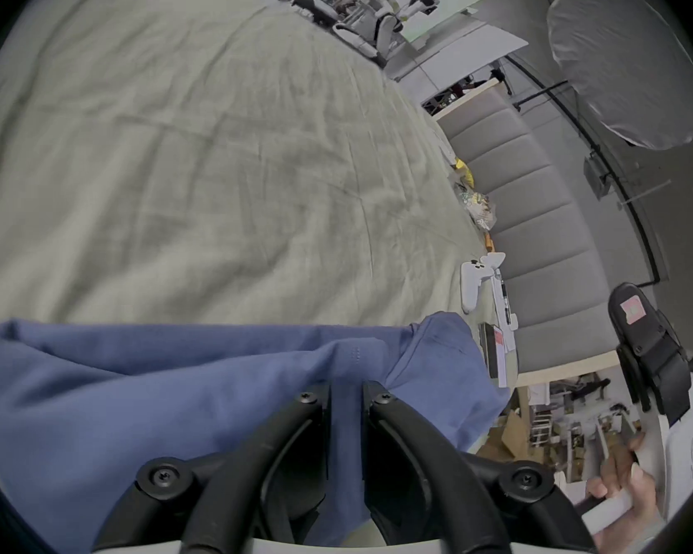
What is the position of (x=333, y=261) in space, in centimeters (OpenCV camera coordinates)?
(-1.1, -1.3, 20.1)

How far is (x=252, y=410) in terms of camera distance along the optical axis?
9.8 centimetres

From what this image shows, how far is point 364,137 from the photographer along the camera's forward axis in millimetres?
326

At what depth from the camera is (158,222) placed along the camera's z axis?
0.110 m

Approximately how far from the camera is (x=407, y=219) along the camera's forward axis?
0.327 m

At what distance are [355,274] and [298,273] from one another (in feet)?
0.202

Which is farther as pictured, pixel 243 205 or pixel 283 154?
pixel 283 154

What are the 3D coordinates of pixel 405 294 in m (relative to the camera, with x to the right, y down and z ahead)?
(0.067, 0.020, 0.264)

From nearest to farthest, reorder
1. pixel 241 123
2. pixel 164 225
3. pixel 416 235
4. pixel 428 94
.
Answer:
pixel 164 225, pixel 241 123, pixel 416 235, pixel 428 94

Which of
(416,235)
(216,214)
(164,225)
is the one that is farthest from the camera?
(416,235)

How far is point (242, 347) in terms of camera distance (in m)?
0.118

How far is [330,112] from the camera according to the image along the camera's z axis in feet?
0.934

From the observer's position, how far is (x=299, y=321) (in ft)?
0.526

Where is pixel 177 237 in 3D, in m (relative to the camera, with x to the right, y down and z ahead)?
(-0.100, -0.024, 0.117)

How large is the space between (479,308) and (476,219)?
0.315m

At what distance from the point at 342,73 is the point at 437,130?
0.585 meters

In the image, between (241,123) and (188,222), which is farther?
(241,123)

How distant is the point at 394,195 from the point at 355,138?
10.0 centimetres

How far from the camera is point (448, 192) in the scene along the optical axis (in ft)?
1.782

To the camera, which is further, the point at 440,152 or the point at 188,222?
the point at 440,152

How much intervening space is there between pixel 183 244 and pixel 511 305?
83.6 centimetres

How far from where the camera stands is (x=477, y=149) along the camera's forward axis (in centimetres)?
77.1

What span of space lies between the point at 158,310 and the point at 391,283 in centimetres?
21.1
